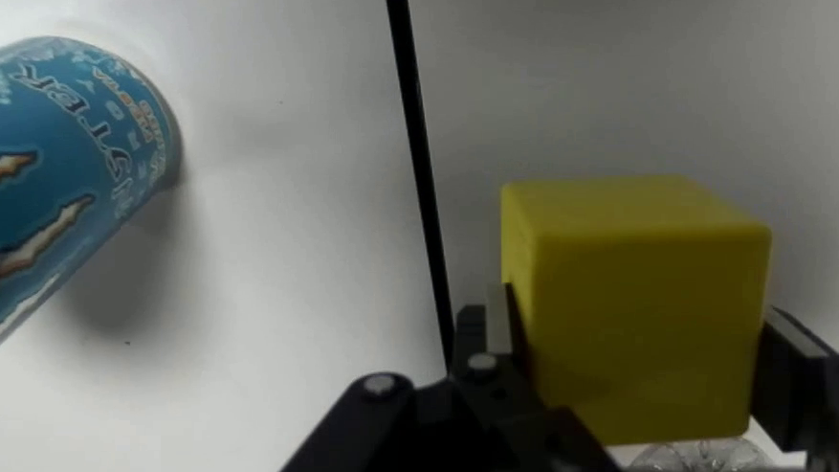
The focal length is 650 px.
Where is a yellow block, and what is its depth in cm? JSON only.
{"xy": [651, 345], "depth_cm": 14.2}
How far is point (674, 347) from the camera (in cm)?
14.2
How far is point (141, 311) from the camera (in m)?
0.282
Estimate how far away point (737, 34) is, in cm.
22.6
